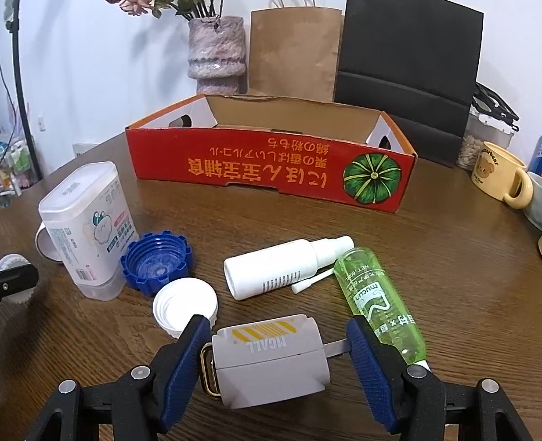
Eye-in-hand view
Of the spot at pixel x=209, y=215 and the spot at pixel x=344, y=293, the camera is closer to the spot at pixel x=344, y=293.
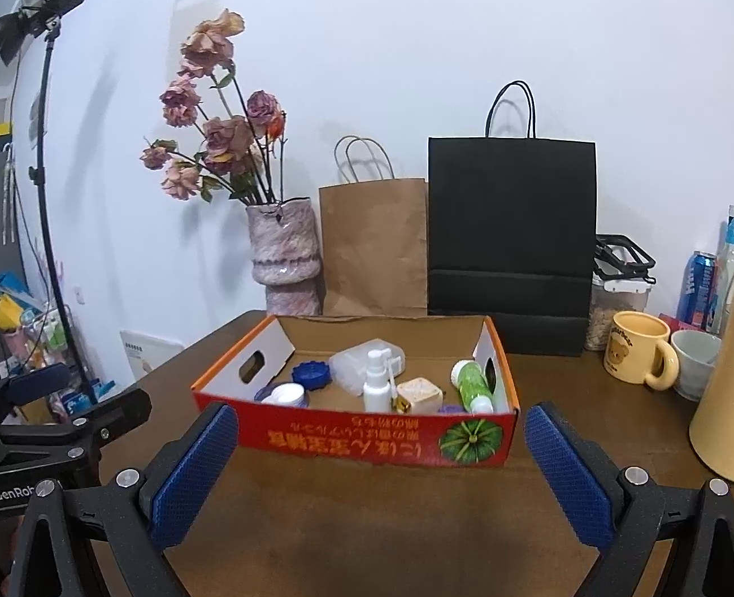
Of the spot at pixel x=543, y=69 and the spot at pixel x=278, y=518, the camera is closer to the spot at pixel x=278, y=518.
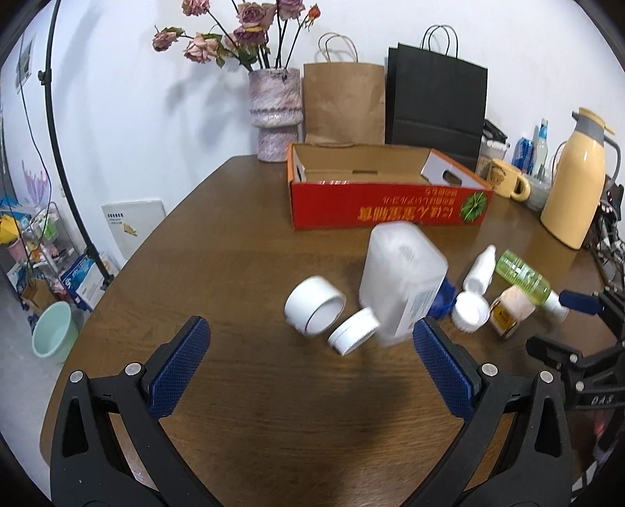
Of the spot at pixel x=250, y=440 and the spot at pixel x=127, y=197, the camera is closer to the spot at pixel x=250, y=440.
